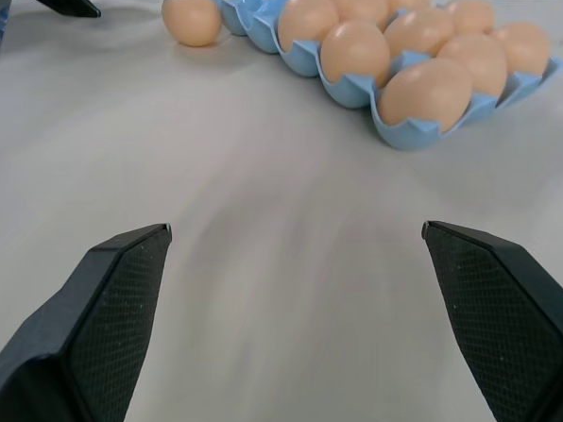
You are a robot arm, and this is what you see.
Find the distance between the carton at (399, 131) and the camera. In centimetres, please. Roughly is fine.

19

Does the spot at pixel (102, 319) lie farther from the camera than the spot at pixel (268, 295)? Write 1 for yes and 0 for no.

0

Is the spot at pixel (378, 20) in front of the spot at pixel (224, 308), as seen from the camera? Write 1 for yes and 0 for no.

0

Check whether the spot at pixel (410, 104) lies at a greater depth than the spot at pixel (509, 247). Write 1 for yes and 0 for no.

1

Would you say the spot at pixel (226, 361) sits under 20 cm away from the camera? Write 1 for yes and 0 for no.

1

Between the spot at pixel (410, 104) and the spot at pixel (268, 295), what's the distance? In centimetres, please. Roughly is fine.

12

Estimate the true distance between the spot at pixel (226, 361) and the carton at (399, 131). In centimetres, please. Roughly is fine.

14

